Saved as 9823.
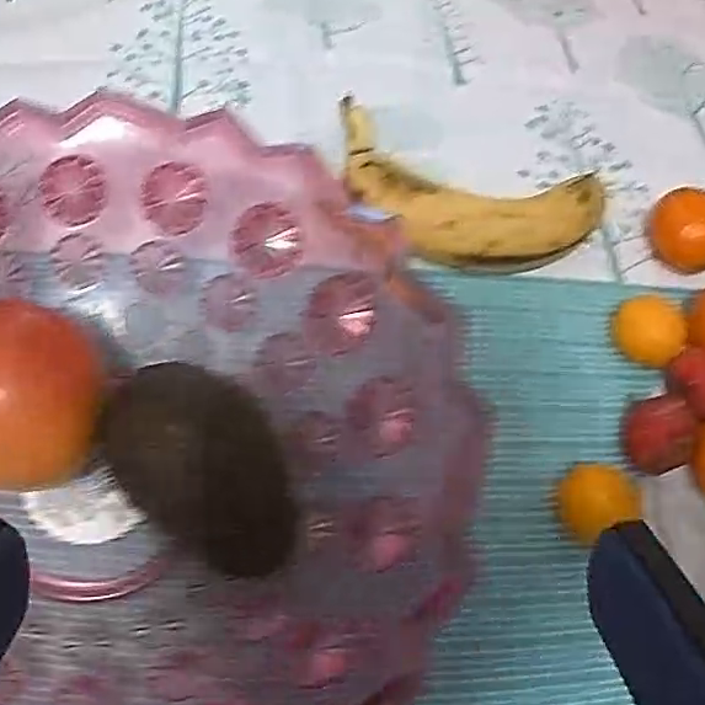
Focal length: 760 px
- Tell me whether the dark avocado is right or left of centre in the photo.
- Left.
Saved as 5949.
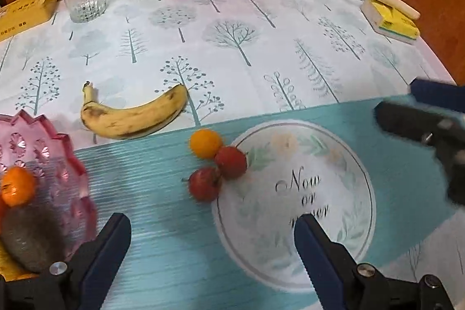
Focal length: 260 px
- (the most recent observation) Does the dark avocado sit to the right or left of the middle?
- Left.
